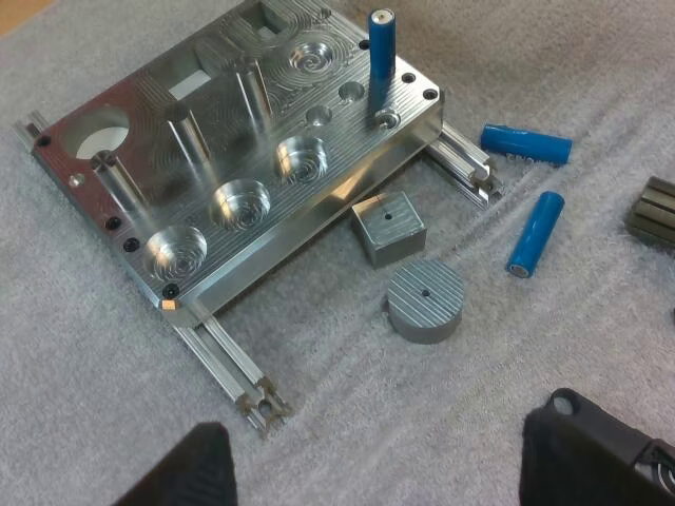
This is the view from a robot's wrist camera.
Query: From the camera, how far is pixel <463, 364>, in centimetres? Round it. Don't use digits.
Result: Forty-two centimetres
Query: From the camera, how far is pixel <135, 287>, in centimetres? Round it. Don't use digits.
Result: Forty-six centimetres
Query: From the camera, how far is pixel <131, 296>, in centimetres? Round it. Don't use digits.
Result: Forty-six centimetres
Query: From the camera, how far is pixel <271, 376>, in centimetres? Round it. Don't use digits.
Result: Forty-two centimetres
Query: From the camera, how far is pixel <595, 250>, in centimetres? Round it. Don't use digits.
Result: Forty-five centimetres
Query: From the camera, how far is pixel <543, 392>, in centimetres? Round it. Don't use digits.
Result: Forty-one centimetres
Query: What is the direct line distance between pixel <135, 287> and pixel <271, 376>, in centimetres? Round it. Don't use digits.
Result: Twelve centimetres
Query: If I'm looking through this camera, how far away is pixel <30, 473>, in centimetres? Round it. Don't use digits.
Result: Forty-one centimetres
